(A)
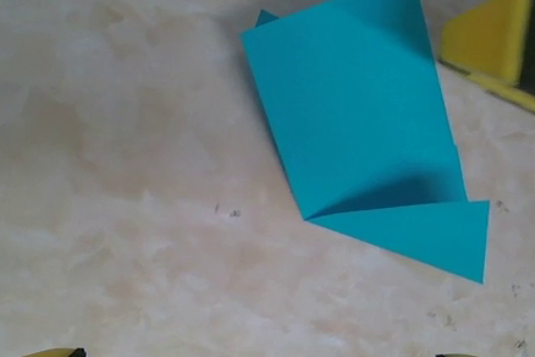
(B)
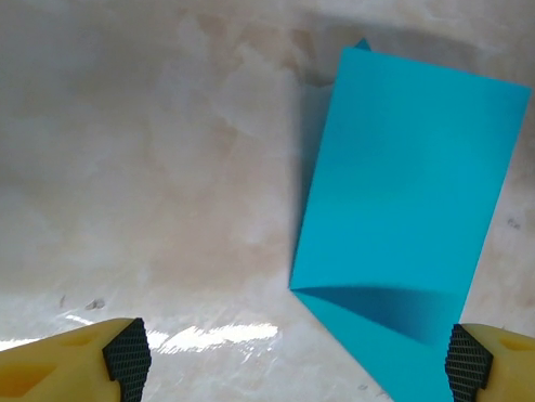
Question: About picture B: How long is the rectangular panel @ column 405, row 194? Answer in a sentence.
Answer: It's about 14.3cm long.

